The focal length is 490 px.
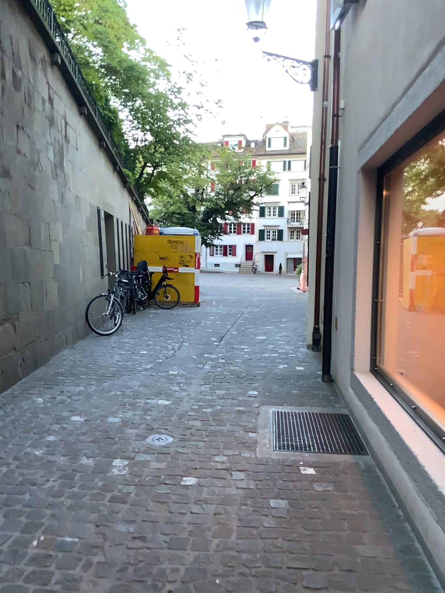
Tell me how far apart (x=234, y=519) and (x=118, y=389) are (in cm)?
256

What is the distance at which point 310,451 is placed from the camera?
10.9 feet

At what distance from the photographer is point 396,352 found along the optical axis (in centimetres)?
330

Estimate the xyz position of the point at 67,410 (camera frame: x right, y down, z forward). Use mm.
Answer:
(-1276, 993, 4062)

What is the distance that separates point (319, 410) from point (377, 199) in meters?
1.86

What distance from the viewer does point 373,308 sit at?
412 centimetres

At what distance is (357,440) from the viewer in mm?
3656

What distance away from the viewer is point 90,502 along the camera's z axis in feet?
8.51

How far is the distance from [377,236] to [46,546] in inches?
126

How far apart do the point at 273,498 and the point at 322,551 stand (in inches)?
20.7

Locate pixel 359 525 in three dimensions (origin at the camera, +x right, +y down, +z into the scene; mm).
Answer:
(667, 1143, 2381)

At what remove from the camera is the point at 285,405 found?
4402 millimetres

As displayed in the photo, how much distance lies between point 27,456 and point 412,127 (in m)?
3.01

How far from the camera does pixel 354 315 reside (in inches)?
164

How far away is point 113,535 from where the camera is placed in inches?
90.8

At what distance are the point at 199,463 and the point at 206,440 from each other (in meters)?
0.41

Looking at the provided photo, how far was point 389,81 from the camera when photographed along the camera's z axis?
9.62 feet

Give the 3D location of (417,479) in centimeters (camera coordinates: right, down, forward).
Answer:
(91, 88, 228)
